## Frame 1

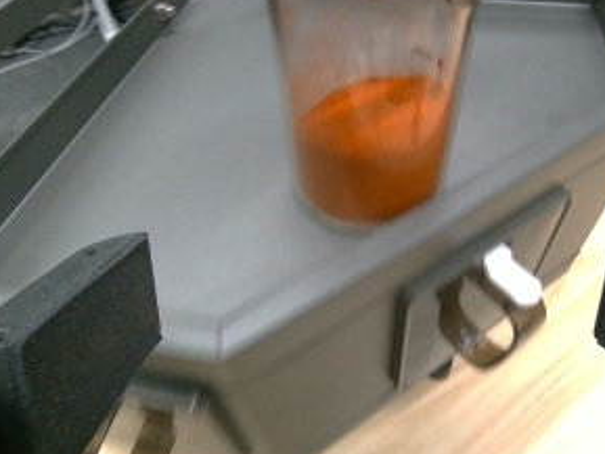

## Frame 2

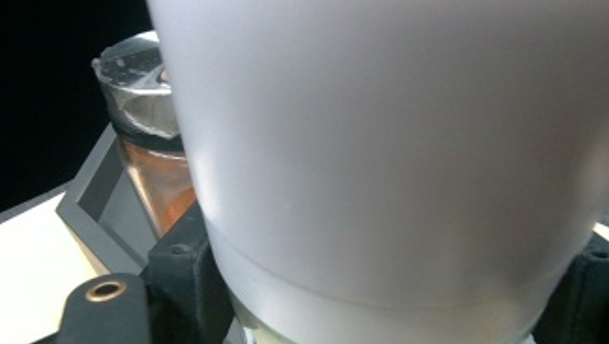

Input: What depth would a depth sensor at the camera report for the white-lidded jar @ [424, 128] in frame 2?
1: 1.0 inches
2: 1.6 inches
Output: 2
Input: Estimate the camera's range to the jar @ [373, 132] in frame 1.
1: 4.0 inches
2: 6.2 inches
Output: 2
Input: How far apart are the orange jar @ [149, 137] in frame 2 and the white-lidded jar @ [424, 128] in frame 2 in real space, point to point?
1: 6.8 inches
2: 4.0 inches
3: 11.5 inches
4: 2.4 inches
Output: 2
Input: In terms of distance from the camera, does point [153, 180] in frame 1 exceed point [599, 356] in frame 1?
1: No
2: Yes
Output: 1
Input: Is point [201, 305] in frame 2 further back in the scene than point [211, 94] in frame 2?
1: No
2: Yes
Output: 2
